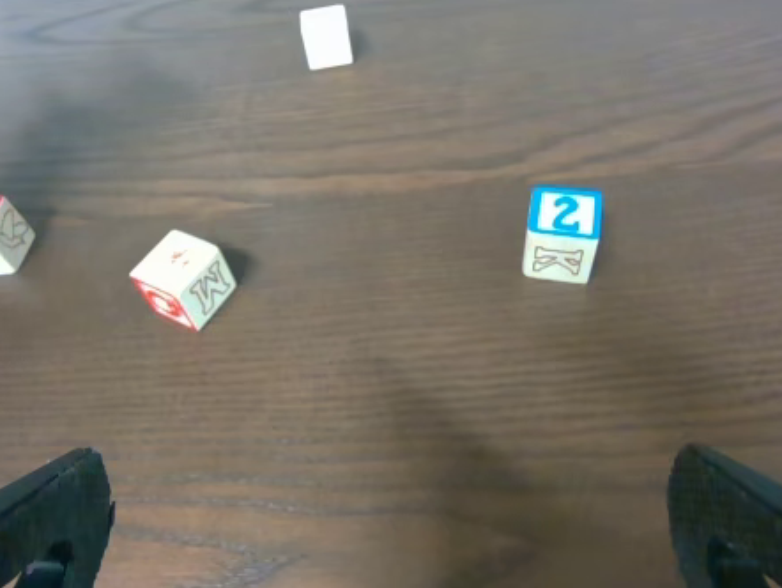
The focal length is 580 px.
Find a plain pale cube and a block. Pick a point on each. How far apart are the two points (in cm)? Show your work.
Plain pale cube: at (324, 29), depth ≈ 38.6 cm
Block: at (183, 275), depth ≈ 25.2 cm
Difference in the image plane ≈ 17.4 cm
Depth difference = 38.6 - 25.2 = 13.4 cm
Total distance = √(difference in the image plane² + depth difference²) = √(17.4² + 13.4²) = 22.0 cm
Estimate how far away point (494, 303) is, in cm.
25.8
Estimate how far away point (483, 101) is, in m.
0.355
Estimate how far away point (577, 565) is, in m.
0.189
